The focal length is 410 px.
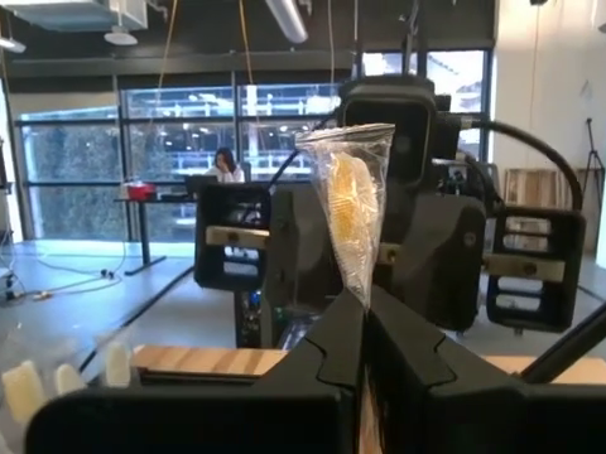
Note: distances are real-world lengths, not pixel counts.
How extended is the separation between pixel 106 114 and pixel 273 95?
74.95 inches

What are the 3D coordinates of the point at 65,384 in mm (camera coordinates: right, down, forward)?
(-140, 93, 247)

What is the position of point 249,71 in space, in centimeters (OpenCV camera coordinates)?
(-55.8, -164.0, 434.7)

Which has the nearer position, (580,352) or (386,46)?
(580,352)

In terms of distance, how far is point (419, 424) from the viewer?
0.061 m

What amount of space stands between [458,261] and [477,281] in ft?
0.043

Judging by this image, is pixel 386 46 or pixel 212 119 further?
pixel 212 119

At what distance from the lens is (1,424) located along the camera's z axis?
22.6 cm

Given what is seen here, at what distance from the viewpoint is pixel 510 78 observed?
151.29 inches

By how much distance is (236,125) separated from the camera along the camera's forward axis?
4.478 meters

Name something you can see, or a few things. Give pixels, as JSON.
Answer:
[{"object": "wrapped toothbrush", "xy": [354, 216]}]

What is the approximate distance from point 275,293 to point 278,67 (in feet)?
14.589

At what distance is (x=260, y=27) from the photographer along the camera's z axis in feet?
13.939

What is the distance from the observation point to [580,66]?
371.5cm

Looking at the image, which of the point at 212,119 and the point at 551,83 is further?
the point at 212,119

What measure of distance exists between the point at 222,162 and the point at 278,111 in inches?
33.21

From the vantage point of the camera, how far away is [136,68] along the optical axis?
4529 mm

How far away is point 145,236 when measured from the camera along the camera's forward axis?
4419 mm
